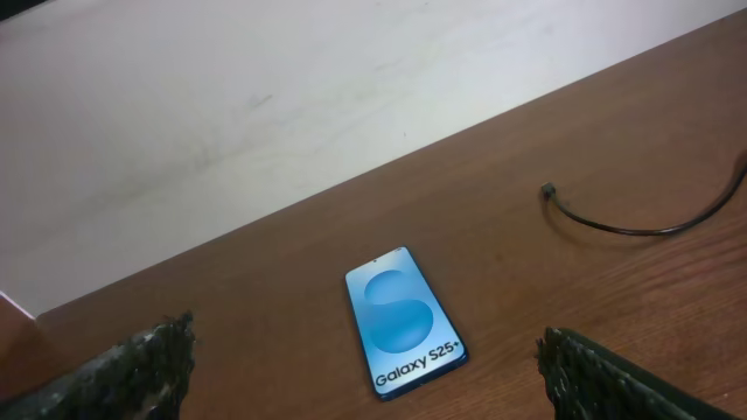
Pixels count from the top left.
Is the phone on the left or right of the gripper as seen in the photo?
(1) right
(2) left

(1) right

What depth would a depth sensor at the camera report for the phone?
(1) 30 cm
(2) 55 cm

(1) 30 cm

